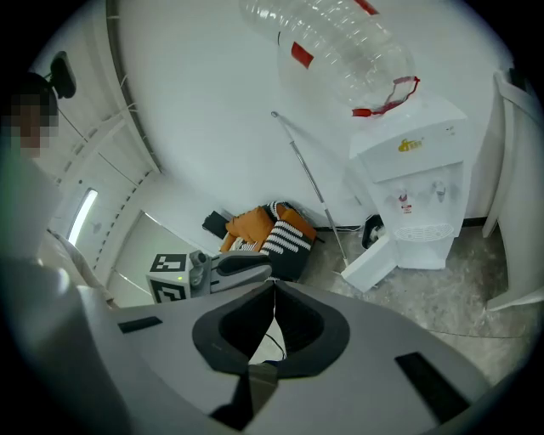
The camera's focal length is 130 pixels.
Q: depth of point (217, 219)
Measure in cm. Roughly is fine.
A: 242 centimeters
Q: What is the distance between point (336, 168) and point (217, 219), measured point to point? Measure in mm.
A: 2335 millimeters
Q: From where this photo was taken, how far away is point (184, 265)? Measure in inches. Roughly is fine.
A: 6 inches
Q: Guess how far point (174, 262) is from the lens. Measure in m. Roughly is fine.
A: 0.16 meters
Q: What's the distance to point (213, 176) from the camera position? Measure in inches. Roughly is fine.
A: 57 inches
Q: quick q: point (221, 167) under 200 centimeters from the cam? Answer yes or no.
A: Yes
